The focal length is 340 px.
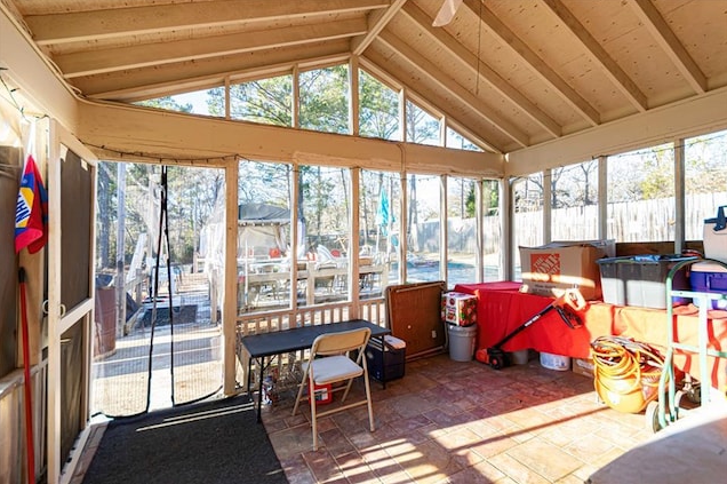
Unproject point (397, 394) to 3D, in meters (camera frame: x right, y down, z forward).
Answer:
(0.34, 1.54, 3.49)

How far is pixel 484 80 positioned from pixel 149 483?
16.2ft

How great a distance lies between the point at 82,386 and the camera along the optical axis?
2.80 m

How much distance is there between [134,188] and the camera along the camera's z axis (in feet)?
10.6

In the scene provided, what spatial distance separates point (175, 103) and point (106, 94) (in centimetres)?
55

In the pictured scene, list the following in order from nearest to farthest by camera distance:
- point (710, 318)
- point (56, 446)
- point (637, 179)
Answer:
point (56, 446), point (710, 318), point (637, 179)

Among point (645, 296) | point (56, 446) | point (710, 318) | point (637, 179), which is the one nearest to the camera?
point (56, 446)

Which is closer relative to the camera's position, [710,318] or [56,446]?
[56,446]

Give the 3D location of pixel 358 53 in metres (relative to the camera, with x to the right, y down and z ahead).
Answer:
(-0.07, -2.30, 4.20)

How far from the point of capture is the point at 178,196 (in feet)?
11.0

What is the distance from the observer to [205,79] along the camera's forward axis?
3483 millimetres

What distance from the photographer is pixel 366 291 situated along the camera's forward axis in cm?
442

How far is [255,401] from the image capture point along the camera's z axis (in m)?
3.41

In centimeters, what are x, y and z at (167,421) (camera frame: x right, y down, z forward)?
(-173, 159, 304)

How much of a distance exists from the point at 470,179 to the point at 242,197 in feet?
11.0

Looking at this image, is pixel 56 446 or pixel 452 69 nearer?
pixel 56 446

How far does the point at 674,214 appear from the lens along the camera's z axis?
360cm

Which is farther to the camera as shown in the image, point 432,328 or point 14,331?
point 432,328

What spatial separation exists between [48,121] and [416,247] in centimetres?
385

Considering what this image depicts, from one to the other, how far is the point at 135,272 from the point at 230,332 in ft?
3.42

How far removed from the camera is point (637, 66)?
3474 millimetres

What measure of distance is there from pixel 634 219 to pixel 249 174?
4348mm

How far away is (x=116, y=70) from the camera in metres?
2.92
